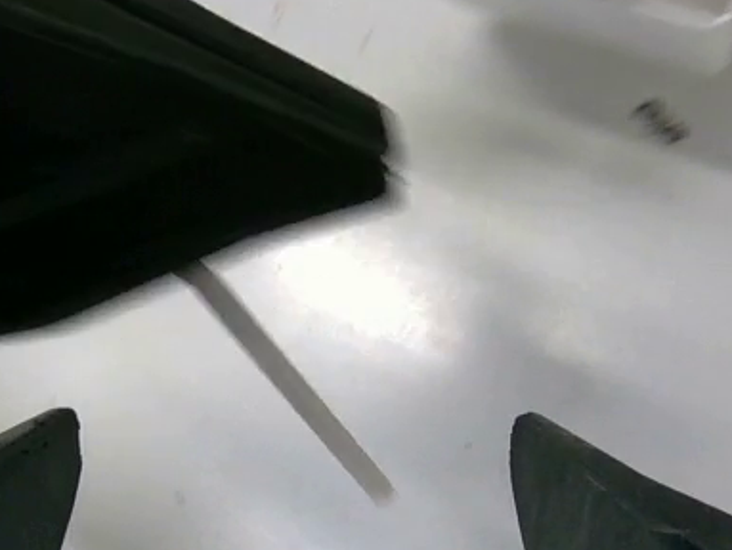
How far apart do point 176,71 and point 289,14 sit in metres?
0.388

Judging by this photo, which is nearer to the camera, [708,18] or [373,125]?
[373,125]

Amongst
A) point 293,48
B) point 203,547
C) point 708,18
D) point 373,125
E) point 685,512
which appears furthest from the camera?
point 293,48

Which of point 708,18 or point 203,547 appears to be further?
point 203,547

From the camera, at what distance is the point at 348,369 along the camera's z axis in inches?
16.57

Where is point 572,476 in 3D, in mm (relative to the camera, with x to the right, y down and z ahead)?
(31, 30, 112)

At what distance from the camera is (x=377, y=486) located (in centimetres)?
40.2

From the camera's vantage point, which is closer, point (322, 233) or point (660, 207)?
point (660, 207)

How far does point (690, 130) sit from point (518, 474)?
0.302 metres

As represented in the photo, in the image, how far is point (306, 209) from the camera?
0.136 meters

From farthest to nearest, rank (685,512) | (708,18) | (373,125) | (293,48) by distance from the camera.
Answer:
1. (293,48)
2. (708,18)
3. (373,125)
4. (685,512)

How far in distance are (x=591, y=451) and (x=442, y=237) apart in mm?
304

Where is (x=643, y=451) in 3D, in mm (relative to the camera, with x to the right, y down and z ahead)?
(134, 86, 365)

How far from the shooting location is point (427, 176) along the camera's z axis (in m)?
0.431

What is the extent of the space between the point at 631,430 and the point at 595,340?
4.7 cm

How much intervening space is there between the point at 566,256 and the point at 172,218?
0.298 metres

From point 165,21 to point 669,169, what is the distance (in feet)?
1.067

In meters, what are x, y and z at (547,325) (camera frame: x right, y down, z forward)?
(0.093, 0.027, 0.392)

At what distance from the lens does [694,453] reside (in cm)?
35.8

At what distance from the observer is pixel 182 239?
0.441ft

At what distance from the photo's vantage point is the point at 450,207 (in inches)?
16.65

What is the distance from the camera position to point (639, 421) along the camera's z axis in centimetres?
36.8

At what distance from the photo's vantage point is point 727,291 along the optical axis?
0.369 m
